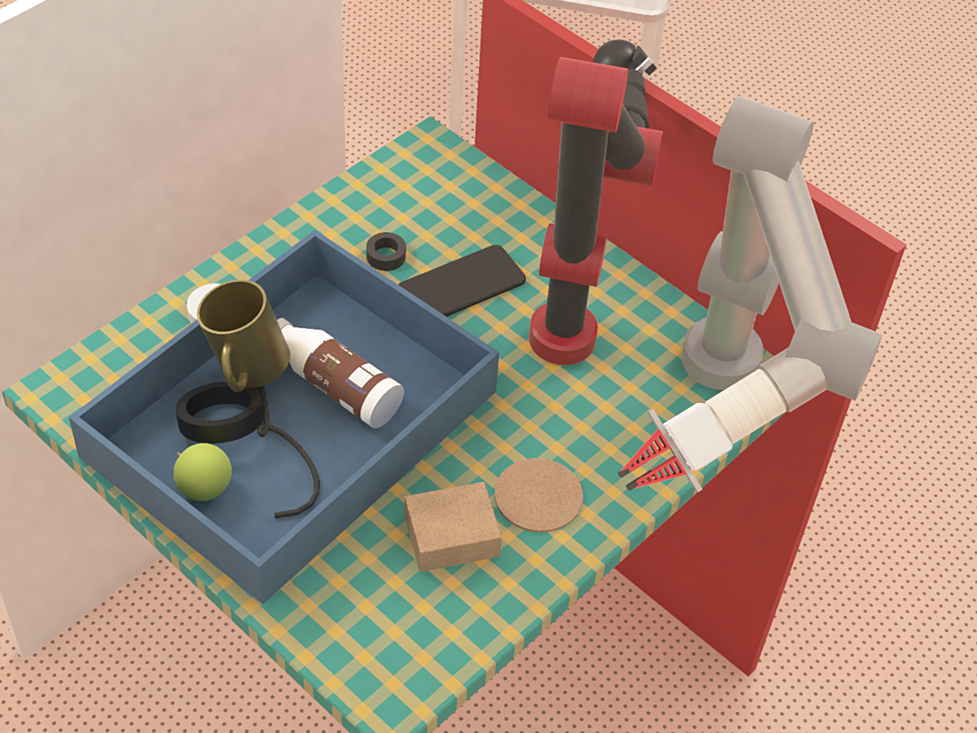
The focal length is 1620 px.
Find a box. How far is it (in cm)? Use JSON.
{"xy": [452, 526], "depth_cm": 179.9}
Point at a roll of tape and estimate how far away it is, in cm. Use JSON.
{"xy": [220, 427], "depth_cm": 184.7}
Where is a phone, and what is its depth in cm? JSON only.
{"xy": [466, 280], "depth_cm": 207.9}
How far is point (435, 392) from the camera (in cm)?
196.6
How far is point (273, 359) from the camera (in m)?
1.90
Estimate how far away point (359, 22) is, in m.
3.79
